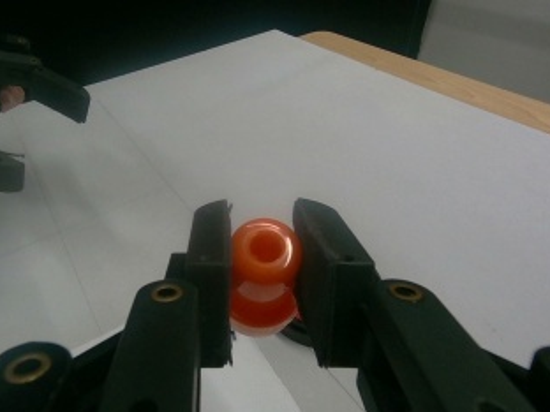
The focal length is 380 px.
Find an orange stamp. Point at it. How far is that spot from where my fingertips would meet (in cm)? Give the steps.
Where the fingertips would meet: at (258, 233), depth ~ 11.2 cm
Orange stamp: at (263, 273), depth ~ 8.9 cm
Forward = object depth - fingertip depth = 8.9 - 11.2 = -2.3 cm
Right of the fingertips ~ -0.1 cm
Down from the fingertips ~ 0.8 cm
Total distance = sqrt(forward**2 + right**2 + down**2) = sqrt((-2.3)**2 + (-0.1)**2 + 0.8**2) = 2.4 cm
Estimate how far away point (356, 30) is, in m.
1.081
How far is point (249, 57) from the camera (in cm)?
50.2
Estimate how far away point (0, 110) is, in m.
0.268
